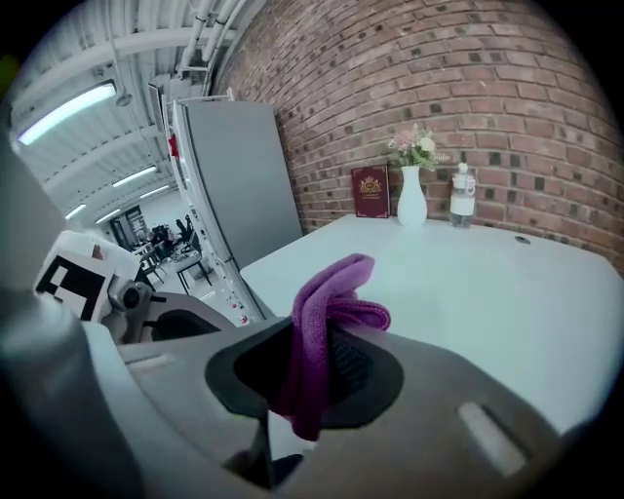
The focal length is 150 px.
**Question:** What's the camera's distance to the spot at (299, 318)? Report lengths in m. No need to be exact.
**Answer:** 0.10 m.

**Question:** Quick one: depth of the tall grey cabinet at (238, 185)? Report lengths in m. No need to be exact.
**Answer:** 0.68 m.

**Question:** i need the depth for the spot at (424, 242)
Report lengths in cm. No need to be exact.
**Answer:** 35 cm.

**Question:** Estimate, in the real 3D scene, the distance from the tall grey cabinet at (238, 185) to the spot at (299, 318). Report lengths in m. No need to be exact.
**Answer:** 0.77 m.

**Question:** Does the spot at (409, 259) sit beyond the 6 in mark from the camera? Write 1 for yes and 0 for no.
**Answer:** 1

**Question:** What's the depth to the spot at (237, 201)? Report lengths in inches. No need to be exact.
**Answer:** 27 in.

